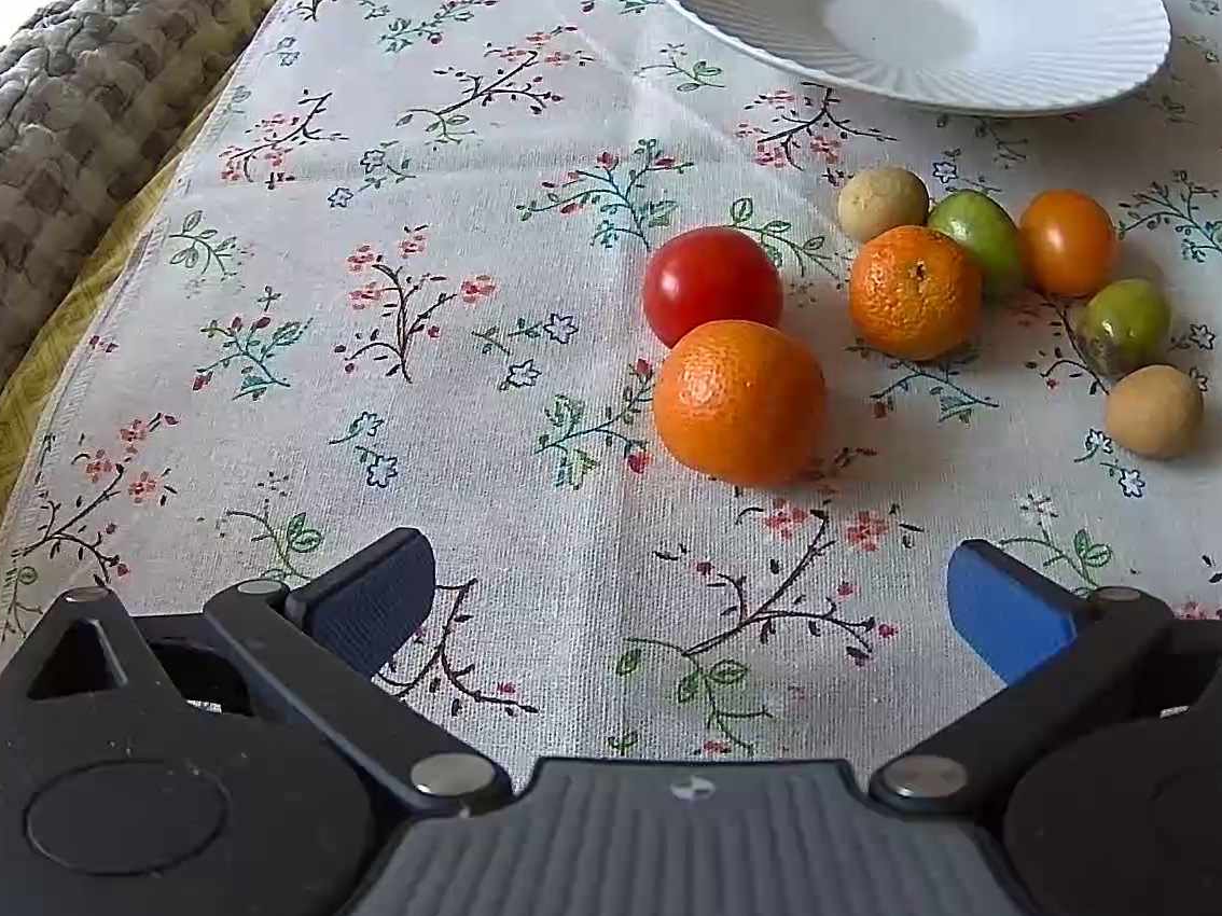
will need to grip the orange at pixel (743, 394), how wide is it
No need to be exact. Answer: around 4 cm
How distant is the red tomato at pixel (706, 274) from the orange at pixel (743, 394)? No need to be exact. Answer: around 4 cm
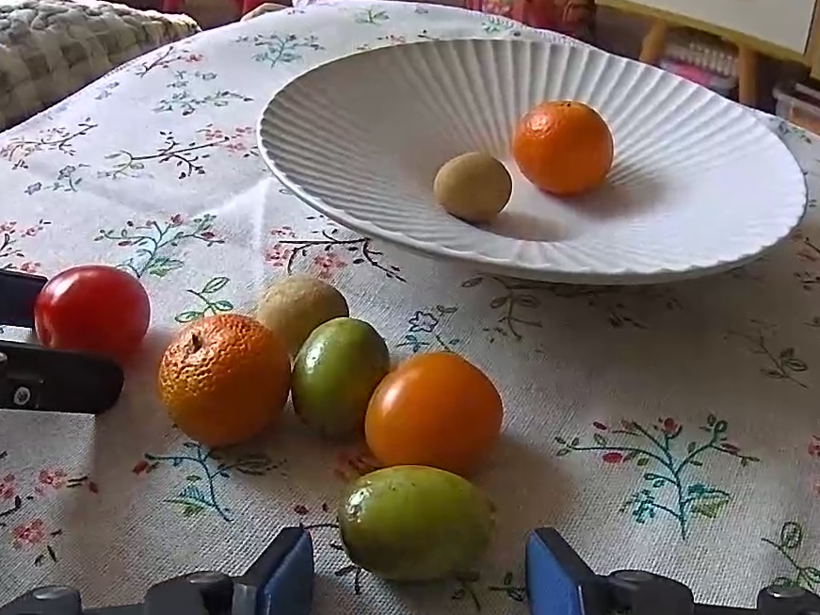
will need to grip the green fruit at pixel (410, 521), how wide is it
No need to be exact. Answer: around 3 cm
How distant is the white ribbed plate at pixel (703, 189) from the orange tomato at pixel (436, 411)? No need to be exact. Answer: around 16 cm
